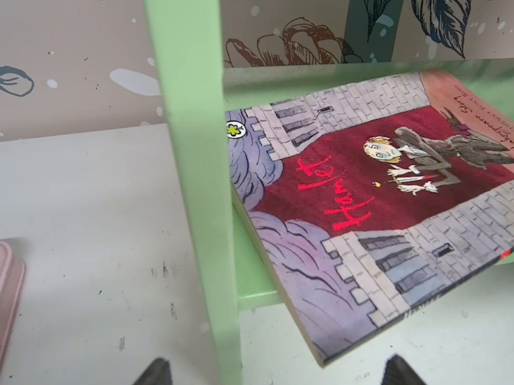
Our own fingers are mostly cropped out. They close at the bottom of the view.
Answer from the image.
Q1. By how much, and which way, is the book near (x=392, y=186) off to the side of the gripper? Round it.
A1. right 6 cm

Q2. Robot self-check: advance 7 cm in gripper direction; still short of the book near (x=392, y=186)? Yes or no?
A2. yes

